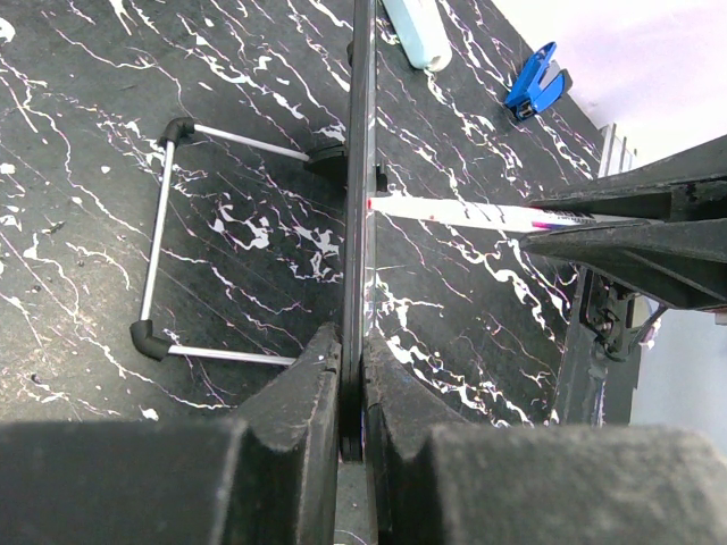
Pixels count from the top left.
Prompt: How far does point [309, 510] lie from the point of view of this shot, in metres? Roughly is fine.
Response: Close to 0.05m.

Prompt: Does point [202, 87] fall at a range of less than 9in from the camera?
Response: nope

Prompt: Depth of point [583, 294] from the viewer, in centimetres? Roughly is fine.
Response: Close to 55cm.

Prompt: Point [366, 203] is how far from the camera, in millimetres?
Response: Roughly 141mm.

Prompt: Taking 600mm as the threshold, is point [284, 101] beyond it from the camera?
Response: nope

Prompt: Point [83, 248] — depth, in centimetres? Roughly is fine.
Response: It's roughly 27cm from the lens.

